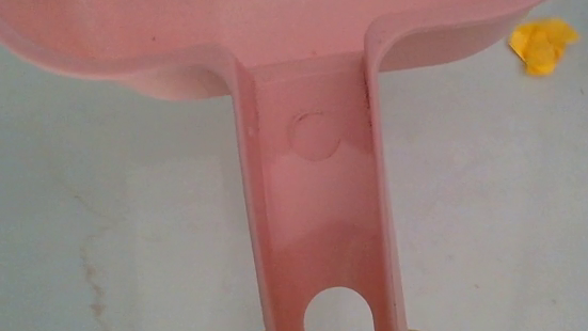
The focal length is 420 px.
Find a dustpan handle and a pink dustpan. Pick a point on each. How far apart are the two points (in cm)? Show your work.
Dustpan handle: at (306, 121), depth ~ 7.9 cm
Pink dustpan: at (292, 27), depth ~ 11.0 cm
Difference across the image ~ 3.1 cm
Depth difference = 11.0 - 7.9 = 3.1 cm
Straight-line distance = sqrt(difference across the image**2 + depth difference**2) = sqrt(3.1**2 + 3.1**2) = 4.4 cm
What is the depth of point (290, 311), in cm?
7.9
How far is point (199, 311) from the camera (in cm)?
27.1
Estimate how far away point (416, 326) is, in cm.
28.9
